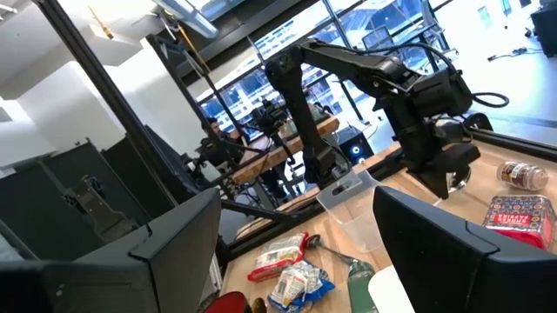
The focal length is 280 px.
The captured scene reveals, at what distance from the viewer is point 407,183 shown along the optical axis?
0.679 m

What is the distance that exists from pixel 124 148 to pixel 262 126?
7.650 feet

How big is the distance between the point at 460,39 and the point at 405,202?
526.0 cm

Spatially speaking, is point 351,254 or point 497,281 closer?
point 497,281

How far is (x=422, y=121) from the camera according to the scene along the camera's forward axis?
0.490 m

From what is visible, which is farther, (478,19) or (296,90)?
(478,19)

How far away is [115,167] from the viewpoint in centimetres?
347.2

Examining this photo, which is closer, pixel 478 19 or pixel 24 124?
pixel 24 124

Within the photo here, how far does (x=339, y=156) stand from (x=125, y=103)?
57.5 centimetres

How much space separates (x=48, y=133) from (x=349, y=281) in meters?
4.325

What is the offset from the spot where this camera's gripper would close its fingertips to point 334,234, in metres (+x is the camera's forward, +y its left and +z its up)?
(0.546, -0.121, -0.165)

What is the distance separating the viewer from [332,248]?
0.612 meters

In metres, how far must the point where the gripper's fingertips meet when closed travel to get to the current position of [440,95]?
0.420

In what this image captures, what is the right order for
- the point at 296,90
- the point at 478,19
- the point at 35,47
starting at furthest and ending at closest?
1. the point at 478,19
2. the point at 35,47
3. the point at 296,90

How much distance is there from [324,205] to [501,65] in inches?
163.68

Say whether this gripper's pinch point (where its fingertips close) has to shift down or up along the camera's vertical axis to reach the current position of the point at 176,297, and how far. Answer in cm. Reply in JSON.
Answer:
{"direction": "down", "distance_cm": 1.8}

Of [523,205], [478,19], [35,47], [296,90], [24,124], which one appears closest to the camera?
[523,205]

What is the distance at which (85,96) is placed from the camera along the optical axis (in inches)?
135.79

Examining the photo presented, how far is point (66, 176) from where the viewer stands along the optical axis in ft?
9.696

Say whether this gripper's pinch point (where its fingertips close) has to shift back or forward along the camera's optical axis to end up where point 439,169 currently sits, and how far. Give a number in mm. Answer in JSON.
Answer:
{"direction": "forward", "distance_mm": 345}

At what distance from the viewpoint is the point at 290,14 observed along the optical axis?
4.274 meters

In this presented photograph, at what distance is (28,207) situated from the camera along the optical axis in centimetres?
251.8

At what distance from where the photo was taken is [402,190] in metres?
0.661

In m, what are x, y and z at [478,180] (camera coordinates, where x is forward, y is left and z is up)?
(0.548, -0.391, -0.050)

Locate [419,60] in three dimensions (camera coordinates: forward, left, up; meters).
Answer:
(4.490, -2.269, 1.507)

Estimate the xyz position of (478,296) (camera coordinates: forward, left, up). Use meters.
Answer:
(0.065, -0.046, -0.033)

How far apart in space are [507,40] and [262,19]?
3.406 m
